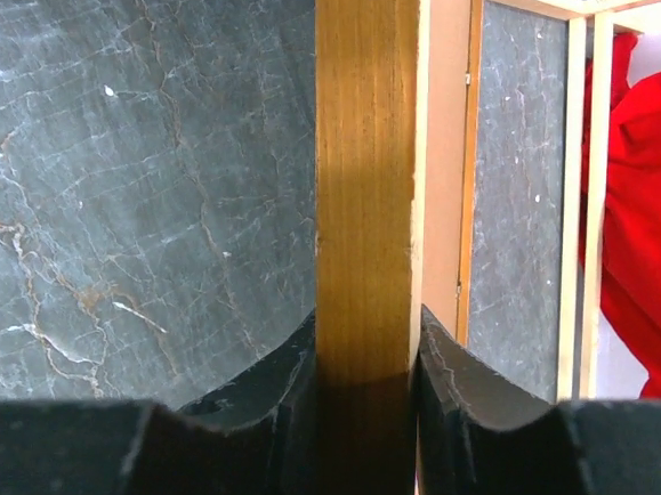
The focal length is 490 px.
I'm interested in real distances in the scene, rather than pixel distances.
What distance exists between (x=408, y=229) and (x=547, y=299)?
0.492 meters

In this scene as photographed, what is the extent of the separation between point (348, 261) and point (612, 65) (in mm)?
542

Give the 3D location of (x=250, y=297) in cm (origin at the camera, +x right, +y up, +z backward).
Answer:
(-4.9, -3.1, -31.7)

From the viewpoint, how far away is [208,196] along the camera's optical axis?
294 mm

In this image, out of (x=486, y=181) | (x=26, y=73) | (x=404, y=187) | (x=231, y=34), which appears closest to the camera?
(x=404, y=187)

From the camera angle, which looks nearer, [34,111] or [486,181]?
[34,111]

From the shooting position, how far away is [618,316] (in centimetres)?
47.2

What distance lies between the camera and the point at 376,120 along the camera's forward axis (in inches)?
3.55

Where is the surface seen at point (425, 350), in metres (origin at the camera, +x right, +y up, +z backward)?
(0.020, -0.022, -0.102)

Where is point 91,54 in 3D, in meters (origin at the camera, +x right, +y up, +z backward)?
(-0.116, 0.094, -0.253)

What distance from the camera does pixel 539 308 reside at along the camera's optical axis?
51.7cm

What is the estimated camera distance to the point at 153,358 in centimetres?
28.6

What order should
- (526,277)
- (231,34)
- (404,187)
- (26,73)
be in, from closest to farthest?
(404,187) < (26,73) < (231,34) < (526,277)

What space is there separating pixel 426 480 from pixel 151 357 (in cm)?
22.9

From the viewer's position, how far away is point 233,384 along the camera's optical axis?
8.7cm

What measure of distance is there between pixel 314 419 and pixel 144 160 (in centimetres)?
21.6

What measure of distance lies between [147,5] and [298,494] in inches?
10.42

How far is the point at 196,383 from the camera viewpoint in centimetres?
30.3

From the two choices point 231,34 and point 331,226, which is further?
point 231,34

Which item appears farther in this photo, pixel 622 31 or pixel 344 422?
pixel 622 31

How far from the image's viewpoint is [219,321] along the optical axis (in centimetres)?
30.6

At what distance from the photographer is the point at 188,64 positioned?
0.280 m

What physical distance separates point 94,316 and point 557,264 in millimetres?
459
